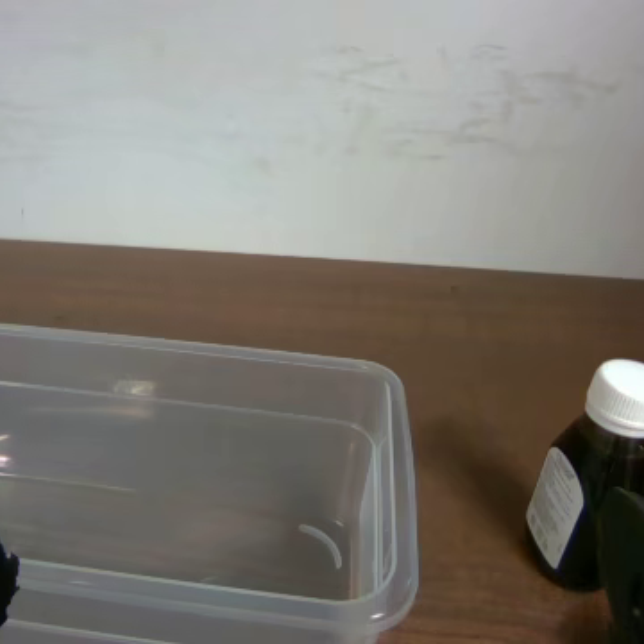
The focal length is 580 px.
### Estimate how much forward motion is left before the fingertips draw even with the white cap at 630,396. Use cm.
12.8 centimetres.

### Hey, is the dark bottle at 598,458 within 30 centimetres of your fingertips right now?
Yes.

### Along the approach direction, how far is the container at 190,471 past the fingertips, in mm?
177 millimetres.

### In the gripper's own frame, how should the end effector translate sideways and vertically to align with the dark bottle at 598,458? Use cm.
14.0 centimetres right and 8.7 centimetres down.

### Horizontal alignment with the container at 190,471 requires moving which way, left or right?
Left.

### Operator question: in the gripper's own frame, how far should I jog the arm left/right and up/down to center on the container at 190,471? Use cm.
4.6 centimetres left and 13.2 centimetres down.

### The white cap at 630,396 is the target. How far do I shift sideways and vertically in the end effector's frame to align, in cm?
14.3 centimetres right and 5.3 centimetres down.

